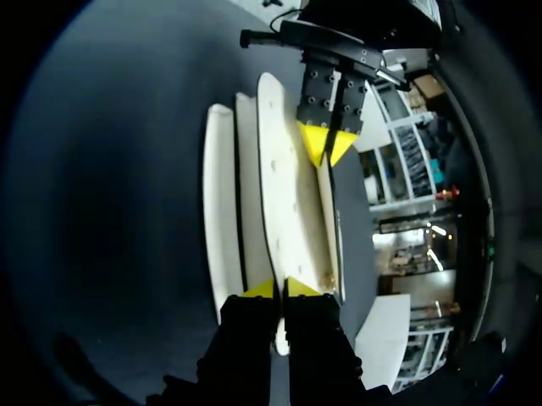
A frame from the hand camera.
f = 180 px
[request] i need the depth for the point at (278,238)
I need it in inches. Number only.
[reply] 4.3
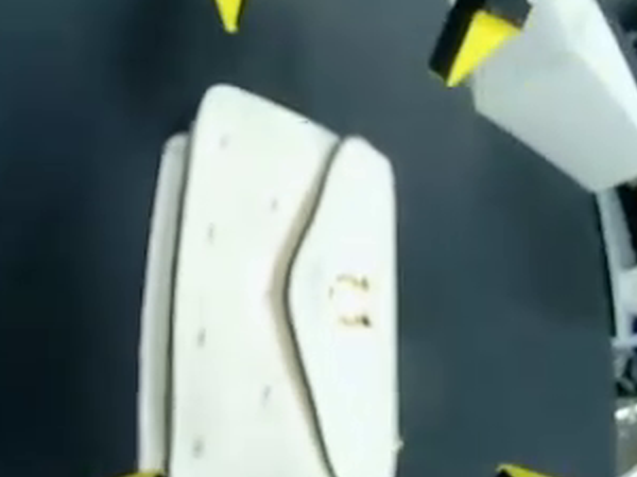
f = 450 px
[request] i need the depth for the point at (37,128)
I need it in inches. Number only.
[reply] 8.5
